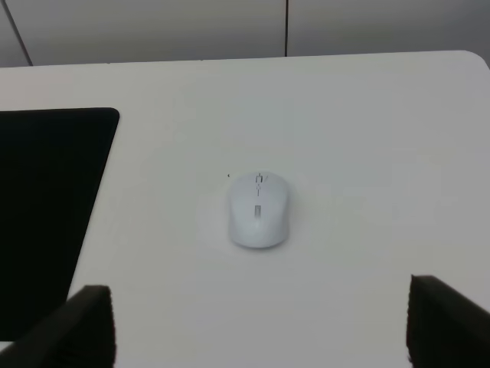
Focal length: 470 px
Prompt: Tell me how much farther the gripper must advance to line up with the mouse.
Response: 33.2 centimeters

Prompt: Relative to my gripper, is the mouse on the left or the right?
Response: right

